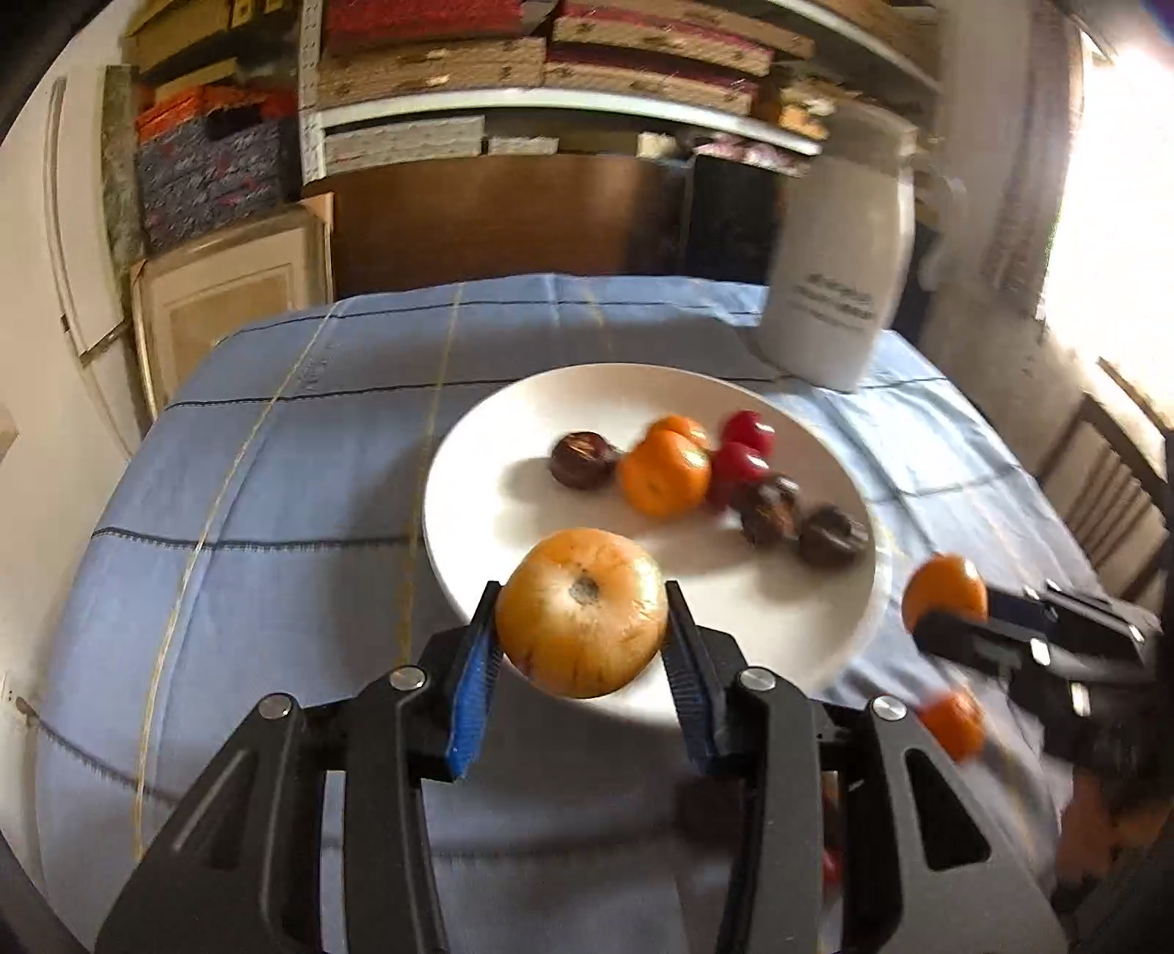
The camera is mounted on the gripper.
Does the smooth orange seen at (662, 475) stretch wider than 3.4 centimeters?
Yes

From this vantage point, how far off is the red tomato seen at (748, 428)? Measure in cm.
About 27.0 centimeters.

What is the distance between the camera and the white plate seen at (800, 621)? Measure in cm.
Somewhere near 20.7 centimeters.

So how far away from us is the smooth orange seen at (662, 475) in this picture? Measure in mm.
Depth: 232 millimeters.

